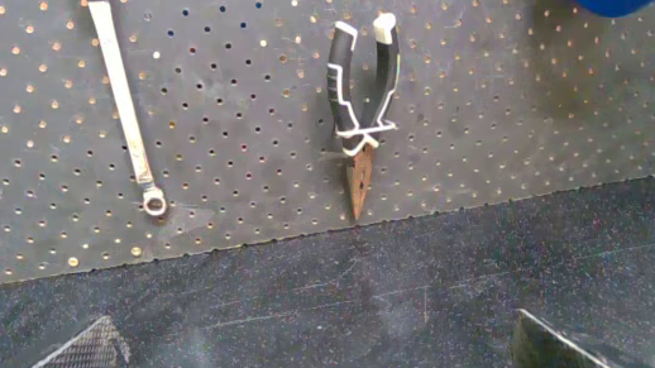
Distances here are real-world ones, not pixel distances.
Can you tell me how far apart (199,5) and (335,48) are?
3.96 inches

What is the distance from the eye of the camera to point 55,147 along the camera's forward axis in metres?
0.293

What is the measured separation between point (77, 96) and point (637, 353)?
40.6cm

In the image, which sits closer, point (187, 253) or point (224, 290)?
point (224, 290)

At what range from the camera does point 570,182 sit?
0.415 meters

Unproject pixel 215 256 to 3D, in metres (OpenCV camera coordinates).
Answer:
(-0.098, 0.063, 0.352)

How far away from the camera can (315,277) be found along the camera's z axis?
12.85 inches

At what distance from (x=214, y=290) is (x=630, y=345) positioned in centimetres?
28.2

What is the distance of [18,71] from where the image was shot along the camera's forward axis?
268 mm

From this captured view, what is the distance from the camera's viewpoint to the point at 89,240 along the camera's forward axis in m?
0.329

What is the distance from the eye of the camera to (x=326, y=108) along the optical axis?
13.03 inches

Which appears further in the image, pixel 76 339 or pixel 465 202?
pixel 465 202

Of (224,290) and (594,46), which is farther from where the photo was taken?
(594,46)

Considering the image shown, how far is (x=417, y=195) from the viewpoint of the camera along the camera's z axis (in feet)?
1.263

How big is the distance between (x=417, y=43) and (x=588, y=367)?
290mm

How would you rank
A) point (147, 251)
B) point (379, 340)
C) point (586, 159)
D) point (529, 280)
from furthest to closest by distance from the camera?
point (586, 159)
point (147, 251)
point (529, 280)
point (379, 340)

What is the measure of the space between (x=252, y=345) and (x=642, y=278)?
0.948 ft

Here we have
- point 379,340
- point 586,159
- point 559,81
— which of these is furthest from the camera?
point 586,159

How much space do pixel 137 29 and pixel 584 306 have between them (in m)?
0.365

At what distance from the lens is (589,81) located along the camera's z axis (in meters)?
0.374

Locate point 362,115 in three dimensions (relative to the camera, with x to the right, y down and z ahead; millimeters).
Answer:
(27, -54, 328)

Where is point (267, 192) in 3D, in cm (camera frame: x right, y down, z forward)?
(-5.2, 0.8, 34.9)

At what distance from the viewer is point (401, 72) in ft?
1.094
